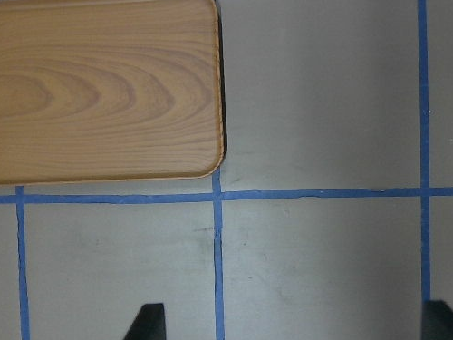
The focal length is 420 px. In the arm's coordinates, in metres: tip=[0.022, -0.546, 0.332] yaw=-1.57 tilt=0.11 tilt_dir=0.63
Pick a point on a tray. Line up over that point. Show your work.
Tray: pixel (93, 86)
Going straight down, the gripper lands at: (287, 204)
Error right in the image ≈ -0.228 m
Error up in the image ≈ 0.142 m
Image right, in the arm's axes = (cos(yaw), sin(yaw)) = (cos(-1.57), sin(-1.57)) = (0.001, -1.000)
Image up, in the arm's axes = (-sin(yaw), cos(yaw)) = (1.000, 0.001)
Move = error right × image right + error up × image up = -0.228 × (0.001, -1.000) + 0.142 × (1.000, 0.001) = (0.142, 0.228) m
New position = tip + move = (0.022, -0.546) + (0.142, 0.228) = (0.164, -0.318) m
Distance to move = √(0.142² + 0.228²) = 0.269 m
Lined up already (within 0.02 m)? 0.269 ≥ 0.02, so no
